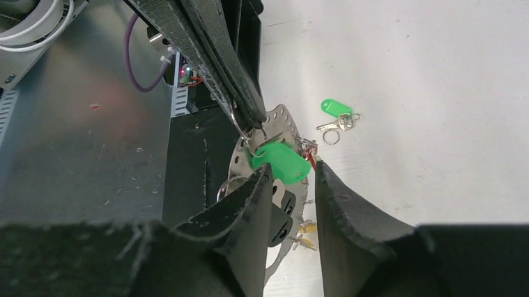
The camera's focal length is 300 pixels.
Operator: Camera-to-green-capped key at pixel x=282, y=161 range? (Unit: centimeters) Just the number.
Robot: 16.4
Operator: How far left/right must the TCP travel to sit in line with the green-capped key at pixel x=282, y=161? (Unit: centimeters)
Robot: left 0.6
